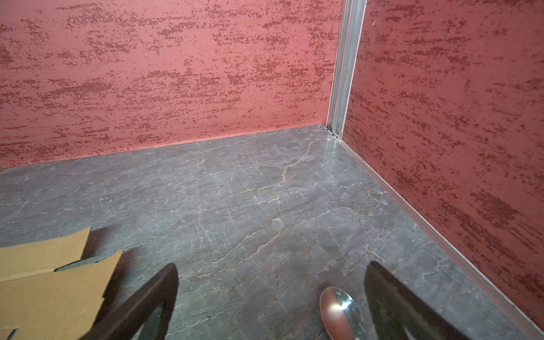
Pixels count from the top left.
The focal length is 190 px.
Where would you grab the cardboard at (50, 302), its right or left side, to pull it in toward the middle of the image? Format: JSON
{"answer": "right"}
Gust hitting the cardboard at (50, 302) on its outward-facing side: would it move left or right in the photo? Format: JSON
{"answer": "right"}
